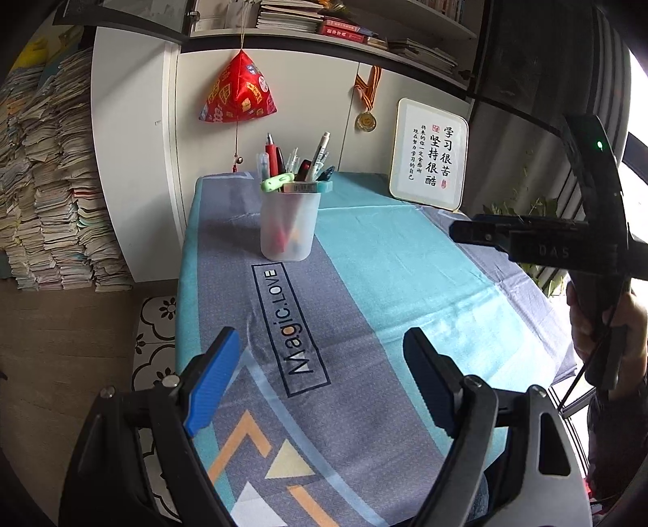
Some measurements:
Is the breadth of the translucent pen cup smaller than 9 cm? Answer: Yep.
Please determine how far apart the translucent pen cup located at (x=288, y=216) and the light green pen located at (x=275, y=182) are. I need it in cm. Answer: 4.2
